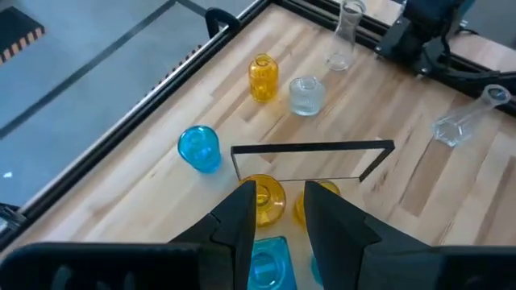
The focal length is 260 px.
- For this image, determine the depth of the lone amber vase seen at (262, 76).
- 0.502m from the camera.
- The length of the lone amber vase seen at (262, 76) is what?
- Roughly 0.106m.
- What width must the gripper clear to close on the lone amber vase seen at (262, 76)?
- That'd be about 0.059m.
